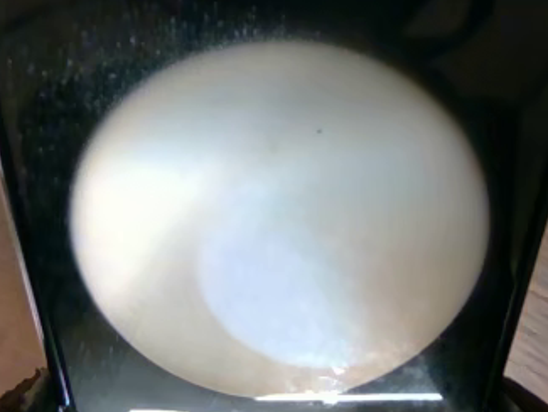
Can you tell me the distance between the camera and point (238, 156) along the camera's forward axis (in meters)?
0.07

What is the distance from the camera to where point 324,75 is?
67mm

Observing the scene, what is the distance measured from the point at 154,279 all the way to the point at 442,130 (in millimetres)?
45

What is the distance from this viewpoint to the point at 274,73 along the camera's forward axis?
0.219ft

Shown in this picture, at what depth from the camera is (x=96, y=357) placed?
0.279 ft

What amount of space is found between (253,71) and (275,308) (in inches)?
1.37

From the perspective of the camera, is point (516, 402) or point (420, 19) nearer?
point (420, 19)

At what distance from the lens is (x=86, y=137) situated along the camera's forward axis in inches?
2.75

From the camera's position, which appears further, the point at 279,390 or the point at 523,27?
the point at 279,390

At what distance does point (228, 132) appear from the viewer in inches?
2.74

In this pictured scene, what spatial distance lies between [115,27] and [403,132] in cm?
3.7

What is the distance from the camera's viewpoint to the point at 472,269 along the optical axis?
0.259 ft

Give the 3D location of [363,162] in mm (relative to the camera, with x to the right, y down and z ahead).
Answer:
(12, -6, 72)

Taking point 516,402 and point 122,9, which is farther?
point 516,402

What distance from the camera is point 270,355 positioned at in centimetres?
8.5

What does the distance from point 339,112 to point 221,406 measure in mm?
52

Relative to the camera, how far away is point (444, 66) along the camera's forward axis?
6.7 cm

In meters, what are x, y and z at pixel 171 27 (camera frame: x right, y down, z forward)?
(-0.012, -0.021, 0.064)

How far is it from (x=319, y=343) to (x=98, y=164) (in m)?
0.04

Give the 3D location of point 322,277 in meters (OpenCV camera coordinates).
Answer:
(0.007, 0.010, 0.079)
